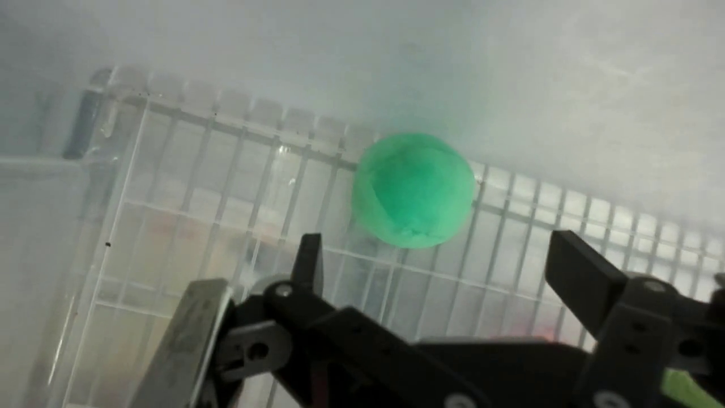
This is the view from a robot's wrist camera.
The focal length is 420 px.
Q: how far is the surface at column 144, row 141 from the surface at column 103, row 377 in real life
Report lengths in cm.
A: 13.9 cm
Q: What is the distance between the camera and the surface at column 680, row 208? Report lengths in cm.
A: 27.9 cm
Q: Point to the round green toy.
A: column 413, row 191
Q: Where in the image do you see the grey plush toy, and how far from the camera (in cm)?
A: The camera can't see the grey plush toy from here.
